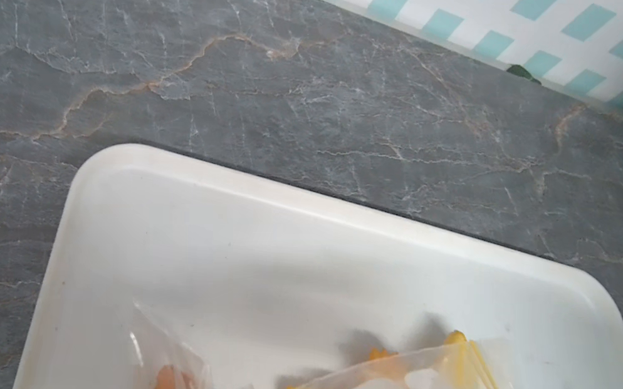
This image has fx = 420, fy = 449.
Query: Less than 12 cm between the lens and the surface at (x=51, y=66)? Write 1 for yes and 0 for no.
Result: 0
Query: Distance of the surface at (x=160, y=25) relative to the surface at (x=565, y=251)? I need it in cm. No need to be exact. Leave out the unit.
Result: 35
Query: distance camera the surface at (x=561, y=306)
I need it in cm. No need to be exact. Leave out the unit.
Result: 34
